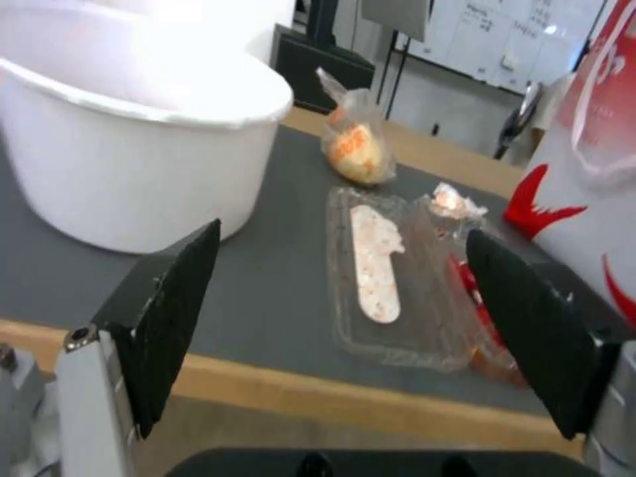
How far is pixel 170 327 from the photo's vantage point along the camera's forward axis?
90 millimetres

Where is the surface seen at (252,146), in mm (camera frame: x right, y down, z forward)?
(-48, -52, 236)

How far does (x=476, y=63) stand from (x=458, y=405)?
305.8 cm

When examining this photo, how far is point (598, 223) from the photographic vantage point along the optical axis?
1.260 ft

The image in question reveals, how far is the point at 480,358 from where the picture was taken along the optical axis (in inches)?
9.85

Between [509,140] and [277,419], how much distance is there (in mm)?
2412

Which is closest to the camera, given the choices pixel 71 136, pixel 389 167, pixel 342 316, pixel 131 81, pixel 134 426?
pixel 134 426

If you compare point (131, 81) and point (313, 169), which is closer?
point (131, 81)

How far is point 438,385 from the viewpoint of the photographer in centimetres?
23.4

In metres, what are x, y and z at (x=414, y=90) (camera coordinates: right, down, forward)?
(0.888, -1.032, 2.943)

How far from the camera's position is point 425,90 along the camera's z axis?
2949 mm

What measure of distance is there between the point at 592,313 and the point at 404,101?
3155mm

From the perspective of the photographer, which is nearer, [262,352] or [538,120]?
[262,352]

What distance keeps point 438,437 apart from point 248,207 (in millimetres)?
203

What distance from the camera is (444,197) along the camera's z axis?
463 millimetres

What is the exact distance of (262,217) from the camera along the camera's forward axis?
31.9cm

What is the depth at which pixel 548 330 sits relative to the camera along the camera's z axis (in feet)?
0.271

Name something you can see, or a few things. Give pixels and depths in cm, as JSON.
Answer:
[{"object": "crumpled white tissue", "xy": [454, 201], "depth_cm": 46.1}]
